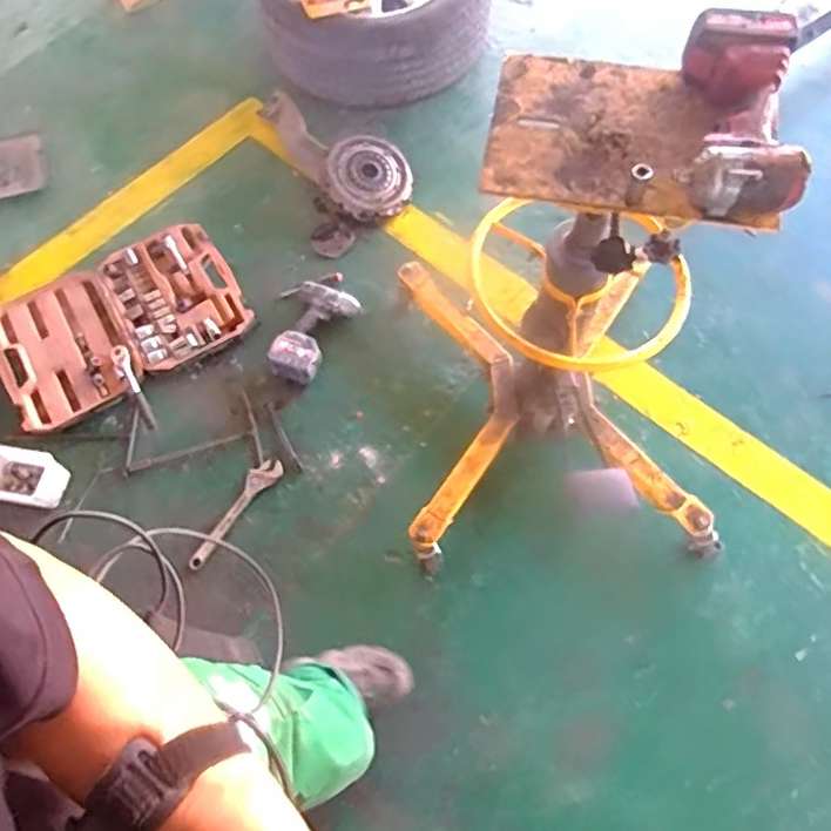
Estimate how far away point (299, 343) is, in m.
1.557
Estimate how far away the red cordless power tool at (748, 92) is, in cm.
77.4
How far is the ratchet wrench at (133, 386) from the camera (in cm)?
155.4
